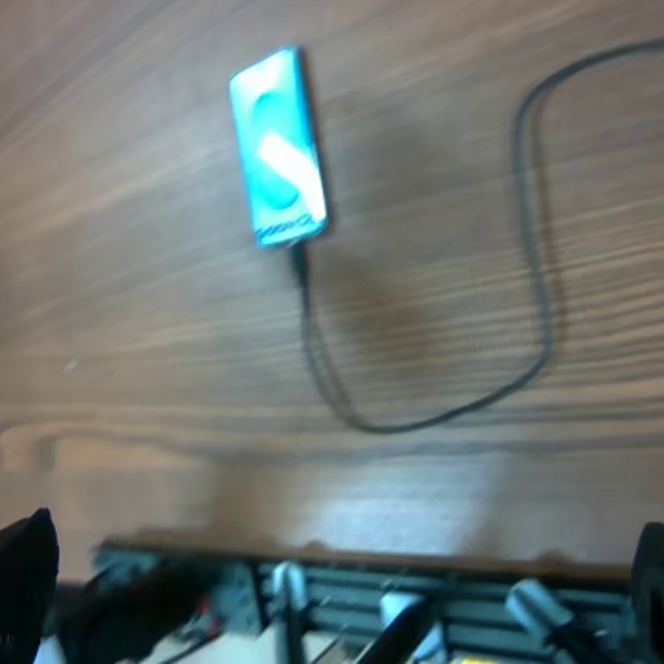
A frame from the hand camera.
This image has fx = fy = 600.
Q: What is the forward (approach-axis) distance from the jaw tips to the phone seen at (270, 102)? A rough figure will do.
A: 43 centimeters
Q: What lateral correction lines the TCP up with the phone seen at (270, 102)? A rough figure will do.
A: Left by 6 centimeters
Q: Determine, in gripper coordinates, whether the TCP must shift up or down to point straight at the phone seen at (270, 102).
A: Up
